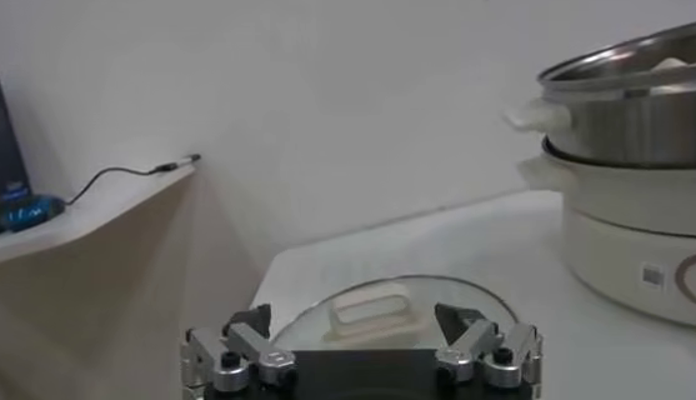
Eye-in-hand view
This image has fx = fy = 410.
Which is at a greater distance from the camera, the point at (391,196) or the point at (597,353)?
point at (391,196)
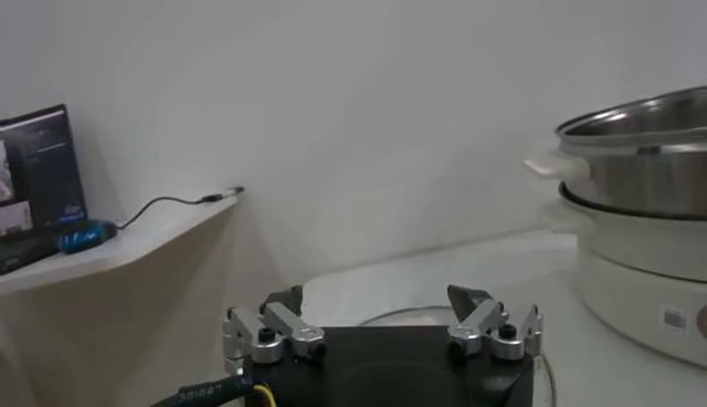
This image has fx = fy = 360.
Which is at a greater distance from the camera, the point at (337,176) or the point at (622,127)?
point at (337,176)
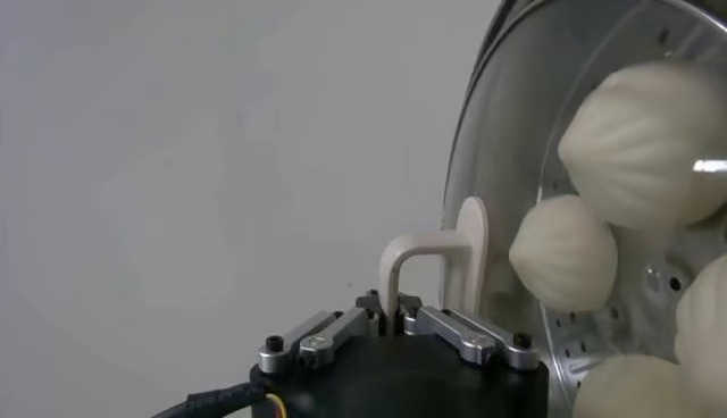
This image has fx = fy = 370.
Which is at a greater distance from the camera, the point at (533,279) or the point at (618,115)?
point at (533,279)
